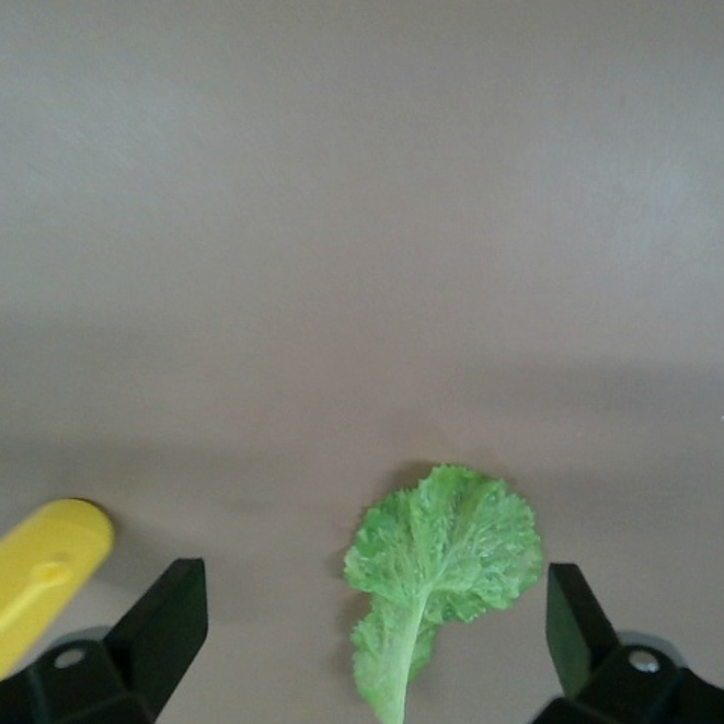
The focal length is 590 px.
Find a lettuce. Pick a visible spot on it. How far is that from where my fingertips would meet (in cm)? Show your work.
Where the fingertips would meet: at (381, 577), depth ~ 16.4 cm
Lettuce: at (444, 551), depth ~ 35.8 cm
Ahead = object depth - fingertip depth = 35.8 - 16.4 = 19.4 cm
Right of the fingertips ~ 2.6 cm
Down from the fingertips ~ 5.5 cm
Distance = sqrt(ahead**2 + right**2 + down**2) = sqrt(19.4**2 + 2.6**2 + 5.5**2) = 20.3 cm
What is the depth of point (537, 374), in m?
0.366
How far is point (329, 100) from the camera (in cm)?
32.1
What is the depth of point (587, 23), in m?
0.327
